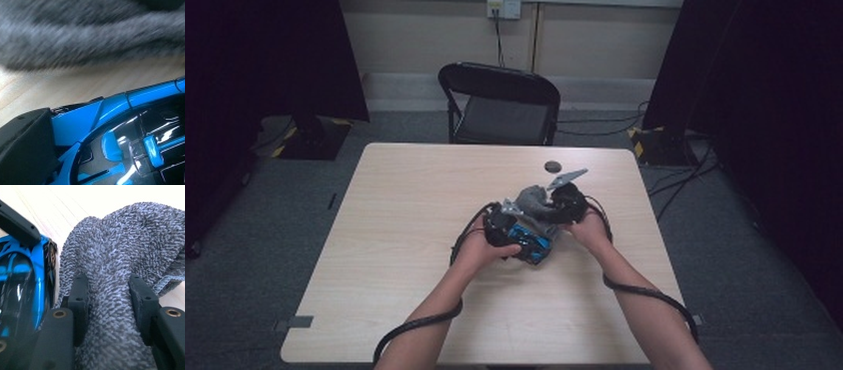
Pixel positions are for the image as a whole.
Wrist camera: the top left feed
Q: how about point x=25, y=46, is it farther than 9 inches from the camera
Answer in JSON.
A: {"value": false}
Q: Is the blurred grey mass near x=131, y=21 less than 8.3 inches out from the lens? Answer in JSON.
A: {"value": true}
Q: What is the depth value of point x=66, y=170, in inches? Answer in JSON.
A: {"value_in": 3.5}
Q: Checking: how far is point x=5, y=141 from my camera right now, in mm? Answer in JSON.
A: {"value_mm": 68}
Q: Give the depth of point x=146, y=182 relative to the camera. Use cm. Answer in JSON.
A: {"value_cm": 8.1}
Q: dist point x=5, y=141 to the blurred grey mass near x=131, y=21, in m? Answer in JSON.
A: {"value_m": 0.071}
